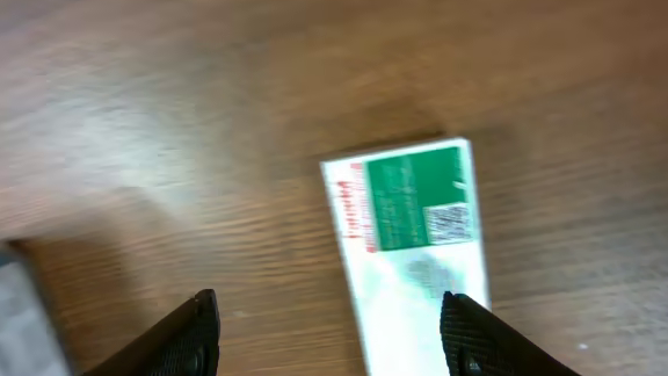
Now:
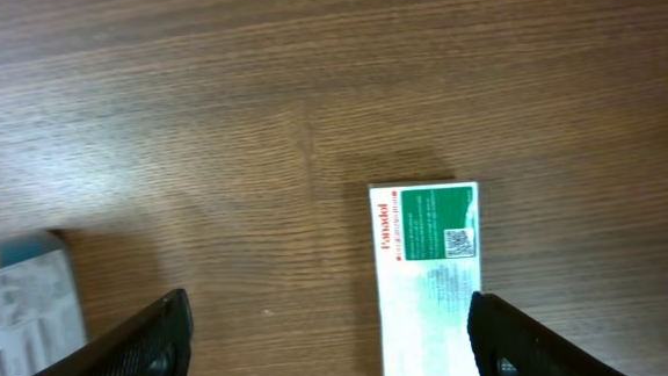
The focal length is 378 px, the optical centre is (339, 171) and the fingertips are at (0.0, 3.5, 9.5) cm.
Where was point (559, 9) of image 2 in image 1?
out of view
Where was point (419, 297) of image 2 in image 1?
[402, 297]
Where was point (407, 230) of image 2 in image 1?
[379, 212]
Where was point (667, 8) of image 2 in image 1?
out of view
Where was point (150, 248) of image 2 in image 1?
[108, 252]
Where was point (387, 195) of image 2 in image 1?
[349, 169]
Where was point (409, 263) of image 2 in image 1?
[385, 255]
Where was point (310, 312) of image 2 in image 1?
[288, 311]
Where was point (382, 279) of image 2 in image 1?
[353, 276]
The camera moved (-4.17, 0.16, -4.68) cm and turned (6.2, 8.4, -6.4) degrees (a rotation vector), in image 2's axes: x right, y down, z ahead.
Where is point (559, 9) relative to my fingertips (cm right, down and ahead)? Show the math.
Same point in image 1: out of view, so can't triangulate
Depth by eye ~ 20.1 cm
Right of the camera = (x - centre x) * depth / focal length = (559 - 339) * 20.1 / 378 = 11.7 cm
Down from the camera = (y - centre y) * depth / focal length = (9 - 171) * 20.1 / 378 = -8.6 cm
Offset = (right, down, depth) - fingertips = (11.7, -8.6, 20.1) - (0.0, 3.5, 9.5) = (11.7, -12.1, 10.6) cm
Is that point where the fingertips would close? no
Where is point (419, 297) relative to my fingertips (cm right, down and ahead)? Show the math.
Same point in image 1: (402, 297)
Lens distortion: small
Corrected for the turn = (402, 297) rotated by (-6.2, -8.4, 6.4) degrees = (330, 346)
Shift in x = 330 - 419 = -89 px
Pixels from centre = 330 - 339 = -9 px
Depth = (focal length * move right - pixels from centre * move ahead) / shift = (378 * (-4.17) - (-9) * (-4.68)) / (-89) = (-1576.26 - 42.12) / (-89) = -1618.38 / (-89) = 18.2 cm
Right of the camera = (x - centre x) * depth / focal length = (419 - 339) * 18.2 / 378 = 3.9 cm
Down from the camera = (y - centre y) * depth / focal length = (297 - 171) * 18.2 / 378 = 6.1 cm
Offset = (right, down, depth) - fingertips = (3.9, 6.1, 18.2) - (0.0, 3.5, 9.5) = (3.9, 2.6, 8.7) cm
Is that point where the fingertips would close? no
